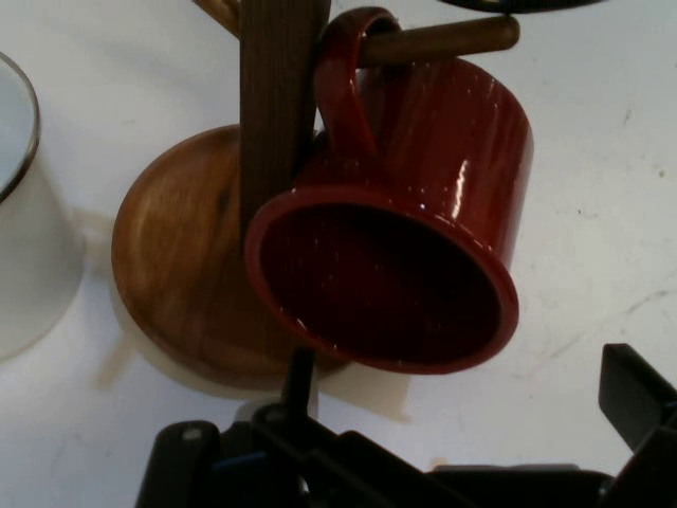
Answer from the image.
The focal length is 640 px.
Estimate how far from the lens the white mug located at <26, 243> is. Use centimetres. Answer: 24.8cm or so.
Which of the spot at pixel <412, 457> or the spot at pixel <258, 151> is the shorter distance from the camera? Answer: That's the spot at pixel <258, 151>.
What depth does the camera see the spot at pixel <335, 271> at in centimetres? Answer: 26.7cm or so.
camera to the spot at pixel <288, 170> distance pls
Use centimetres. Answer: The camera is 23.3cm from the spot at pixel <288, 170>.
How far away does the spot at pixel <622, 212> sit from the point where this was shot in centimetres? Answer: About 37.1cm from the camera.
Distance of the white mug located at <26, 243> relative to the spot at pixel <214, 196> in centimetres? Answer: Estimated: 10.1cm.
